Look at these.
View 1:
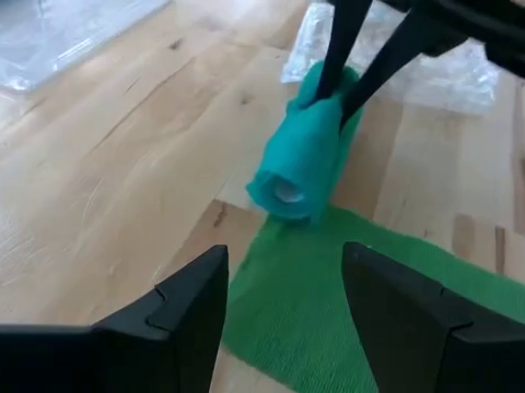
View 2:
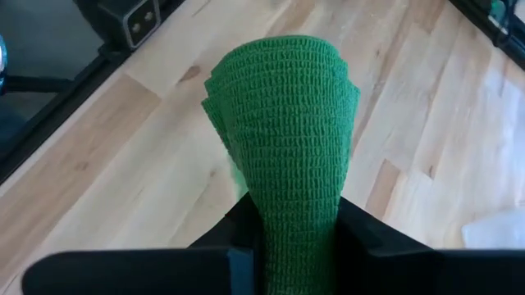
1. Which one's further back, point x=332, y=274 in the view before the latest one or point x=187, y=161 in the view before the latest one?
point x=187, y=161 in the view before the latest one
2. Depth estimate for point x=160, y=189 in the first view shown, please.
around 8 inches
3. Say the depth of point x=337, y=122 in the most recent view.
around 3 inches
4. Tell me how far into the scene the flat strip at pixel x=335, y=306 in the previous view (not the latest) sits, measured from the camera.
around 7 inches
